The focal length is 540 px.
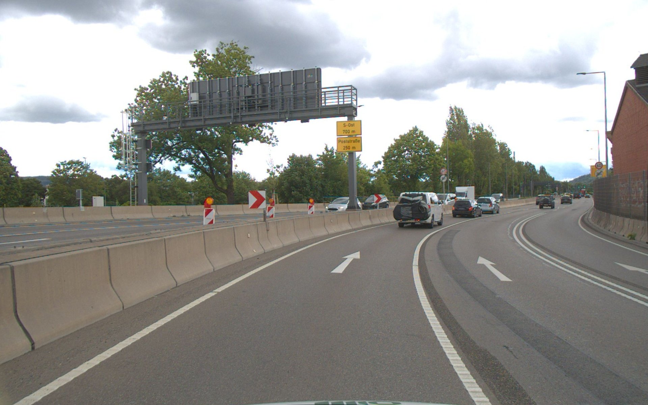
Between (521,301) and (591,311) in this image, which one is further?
(521,301)

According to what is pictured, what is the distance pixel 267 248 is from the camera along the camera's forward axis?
15487mm

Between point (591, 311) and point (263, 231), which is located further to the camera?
point (263, 231)

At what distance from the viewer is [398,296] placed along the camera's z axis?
8905mm

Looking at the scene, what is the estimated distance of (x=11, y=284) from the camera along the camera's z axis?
5266mm

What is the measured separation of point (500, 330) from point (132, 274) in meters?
5.13

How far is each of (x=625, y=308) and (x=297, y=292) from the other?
5.15 metres

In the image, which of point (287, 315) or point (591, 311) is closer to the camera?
point (287, 315)

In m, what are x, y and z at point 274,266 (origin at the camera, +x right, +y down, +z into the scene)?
(-1.25, 1.45, 12.40)

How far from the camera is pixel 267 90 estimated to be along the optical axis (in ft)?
109

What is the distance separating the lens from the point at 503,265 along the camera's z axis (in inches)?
547

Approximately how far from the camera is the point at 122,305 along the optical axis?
23.6 feet

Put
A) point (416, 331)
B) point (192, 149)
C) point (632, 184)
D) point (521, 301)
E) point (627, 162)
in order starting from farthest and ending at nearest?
point (192, 149) > point (627, 162) > point (632, 184) > point (521, 301) > point (416, 331)

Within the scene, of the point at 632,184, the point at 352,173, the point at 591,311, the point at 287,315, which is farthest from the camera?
the point at 352,173

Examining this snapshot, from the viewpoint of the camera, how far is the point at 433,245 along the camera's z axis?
18937 mm

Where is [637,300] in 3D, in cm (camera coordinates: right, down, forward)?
(513, 161, 908)

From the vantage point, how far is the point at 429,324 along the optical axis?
6.90m

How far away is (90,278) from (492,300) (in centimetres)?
601

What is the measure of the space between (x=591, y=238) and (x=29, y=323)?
23.5 meters

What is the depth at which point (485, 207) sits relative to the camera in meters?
50.8

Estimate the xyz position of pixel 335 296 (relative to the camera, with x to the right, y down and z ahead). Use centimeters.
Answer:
(10, 149, 878)

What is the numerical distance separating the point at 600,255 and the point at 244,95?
22.5 metres

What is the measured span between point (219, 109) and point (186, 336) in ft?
96.1
